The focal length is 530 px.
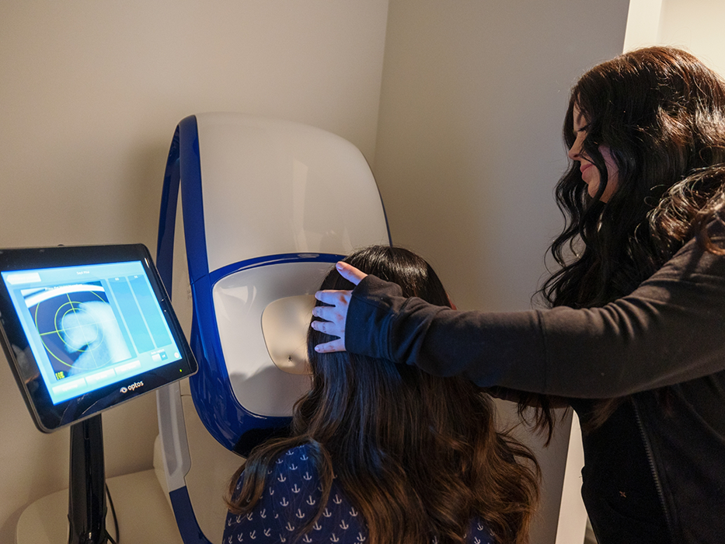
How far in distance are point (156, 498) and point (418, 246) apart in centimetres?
96

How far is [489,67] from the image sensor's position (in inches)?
53.6

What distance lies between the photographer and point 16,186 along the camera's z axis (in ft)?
3.70

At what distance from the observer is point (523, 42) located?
1.27 m

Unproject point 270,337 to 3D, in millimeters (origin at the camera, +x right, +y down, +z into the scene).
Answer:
(-174, 124, 1011)

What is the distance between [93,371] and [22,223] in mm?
610

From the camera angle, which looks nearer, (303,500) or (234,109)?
(303,500)

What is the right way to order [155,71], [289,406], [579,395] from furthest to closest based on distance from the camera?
1. [155,71]
2. [289,406]
3. [579,395]

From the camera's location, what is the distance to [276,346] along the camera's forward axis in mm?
1013

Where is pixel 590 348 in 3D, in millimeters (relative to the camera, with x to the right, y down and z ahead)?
(274, 92, 642)

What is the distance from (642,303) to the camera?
653mm

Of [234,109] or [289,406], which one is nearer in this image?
[289,406]

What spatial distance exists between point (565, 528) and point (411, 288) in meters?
0.83

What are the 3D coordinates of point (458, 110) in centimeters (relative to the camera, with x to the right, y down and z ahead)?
(26, -44, 145)

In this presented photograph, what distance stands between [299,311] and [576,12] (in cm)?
88

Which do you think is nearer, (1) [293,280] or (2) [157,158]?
(1) [293,280]

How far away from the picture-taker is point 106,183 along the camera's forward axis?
124 cm

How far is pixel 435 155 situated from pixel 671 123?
0.80m

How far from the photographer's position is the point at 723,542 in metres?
0.74

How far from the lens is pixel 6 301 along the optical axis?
0.66m

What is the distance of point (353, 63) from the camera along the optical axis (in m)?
1.63

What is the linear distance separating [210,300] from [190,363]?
15cm

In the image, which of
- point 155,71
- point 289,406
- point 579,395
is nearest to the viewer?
point 579,395
